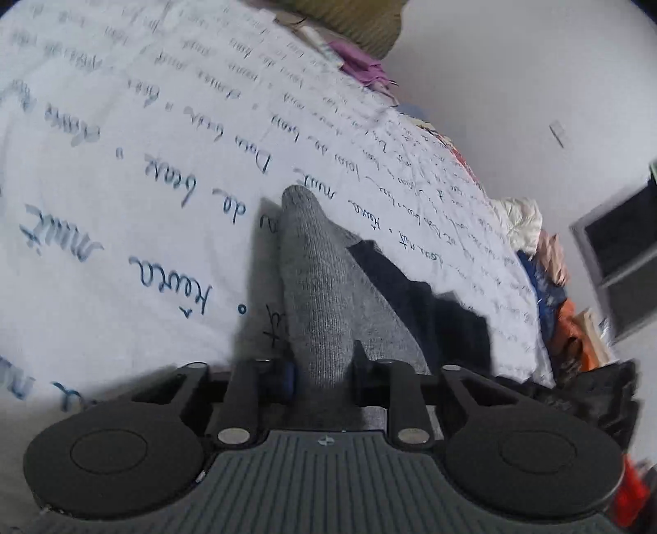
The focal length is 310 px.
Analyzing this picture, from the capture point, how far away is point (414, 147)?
1.895 ft

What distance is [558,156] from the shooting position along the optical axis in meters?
1.47

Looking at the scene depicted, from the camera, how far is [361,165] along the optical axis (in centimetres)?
34.8

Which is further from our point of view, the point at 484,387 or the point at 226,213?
the point at 226,213

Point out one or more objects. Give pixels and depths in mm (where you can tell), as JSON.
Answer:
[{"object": "grey sock", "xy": [325, 288], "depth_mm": 142}, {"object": "purple cloth", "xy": [361, 66], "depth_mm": 782}, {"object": "bedsheet", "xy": [123, 123], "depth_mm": 140}, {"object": "dark-framed window", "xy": [620, 247]}]

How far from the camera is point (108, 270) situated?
0.10 meters

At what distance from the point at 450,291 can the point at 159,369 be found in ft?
1.08

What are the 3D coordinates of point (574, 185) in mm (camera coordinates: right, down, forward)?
(1687, -611, 1484)

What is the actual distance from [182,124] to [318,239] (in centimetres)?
12.5

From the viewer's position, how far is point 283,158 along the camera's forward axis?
0.23 metres

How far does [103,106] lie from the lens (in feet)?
0.43

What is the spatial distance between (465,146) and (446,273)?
1.81 m

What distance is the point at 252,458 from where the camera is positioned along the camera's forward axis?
53 millimetres

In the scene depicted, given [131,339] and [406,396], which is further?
[131,339]

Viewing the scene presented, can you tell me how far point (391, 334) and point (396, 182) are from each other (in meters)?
0.30

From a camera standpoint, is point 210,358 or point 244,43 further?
point 244,43

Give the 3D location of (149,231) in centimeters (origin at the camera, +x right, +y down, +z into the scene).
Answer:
(-8.2, -2.1, 12.6)

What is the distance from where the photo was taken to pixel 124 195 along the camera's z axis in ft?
0.41
